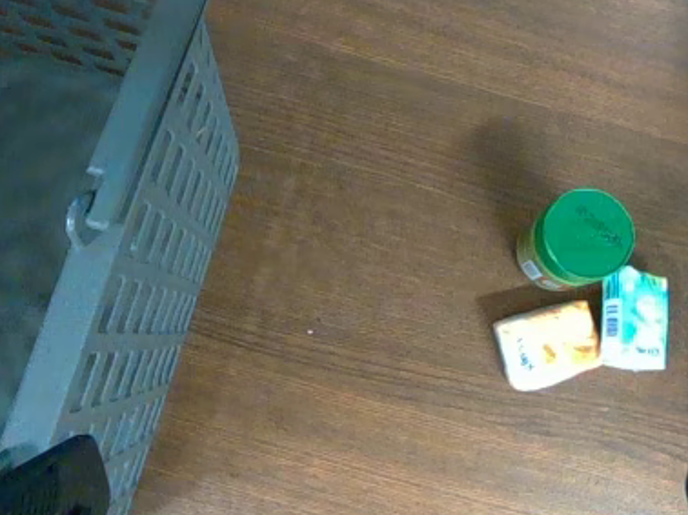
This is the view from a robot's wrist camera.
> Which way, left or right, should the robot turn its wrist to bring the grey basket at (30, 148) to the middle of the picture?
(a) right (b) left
b
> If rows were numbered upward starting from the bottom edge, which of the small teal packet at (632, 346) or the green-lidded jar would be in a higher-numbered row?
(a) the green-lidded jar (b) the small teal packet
a
